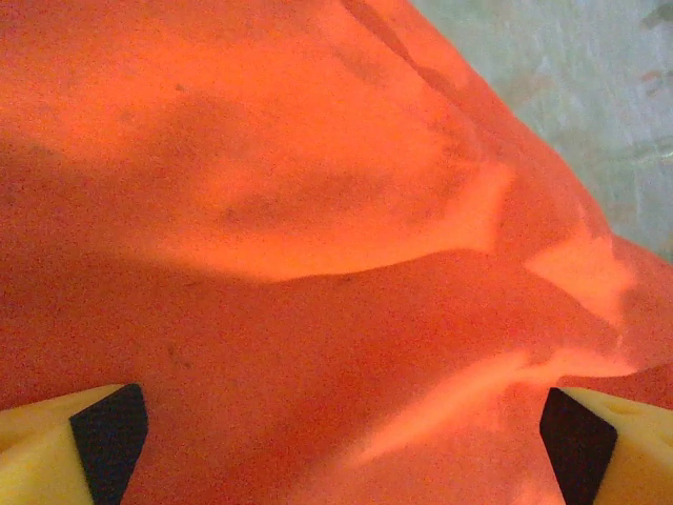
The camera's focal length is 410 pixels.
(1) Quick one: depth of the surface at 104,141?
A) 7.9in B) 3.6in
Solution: B
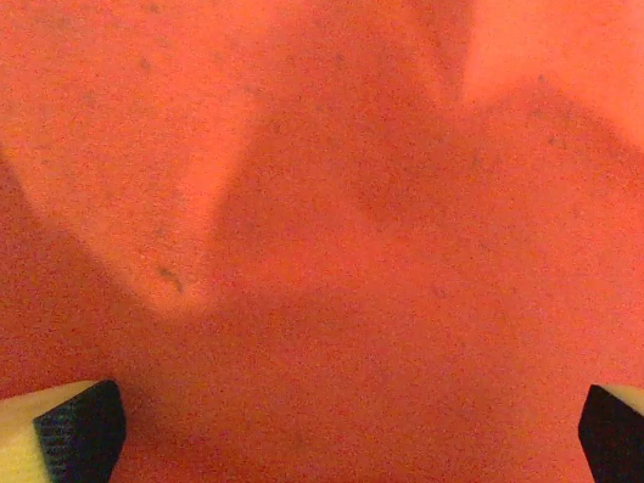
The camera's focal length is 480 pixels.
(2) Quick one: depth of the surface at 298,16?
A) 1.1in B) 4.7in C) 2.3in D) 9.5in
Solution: B
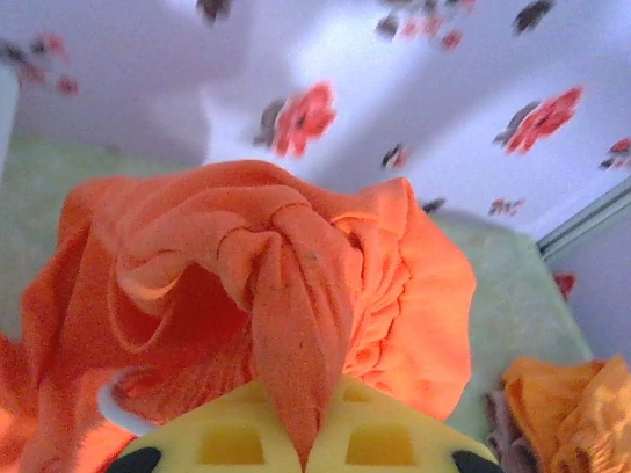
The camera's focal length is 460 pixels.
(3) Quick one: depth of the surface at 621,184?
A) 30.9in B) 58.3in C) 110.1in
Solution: A
